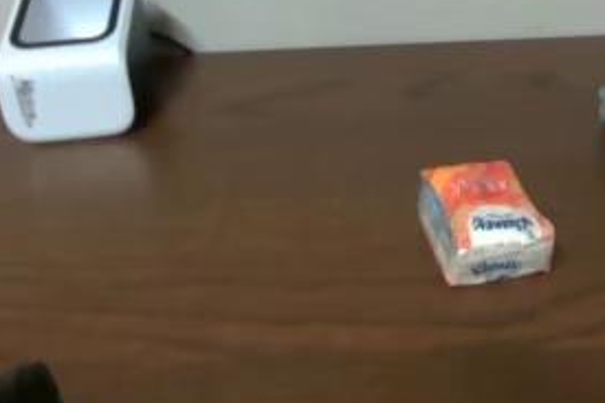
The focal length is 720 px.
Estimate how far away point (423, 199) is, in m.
0.401
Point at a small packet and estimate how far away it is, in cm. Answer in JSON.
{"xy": [487, 227], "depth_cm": 35.2}
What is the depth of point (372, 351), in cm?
32.3
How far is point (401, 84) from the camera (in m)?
0.556
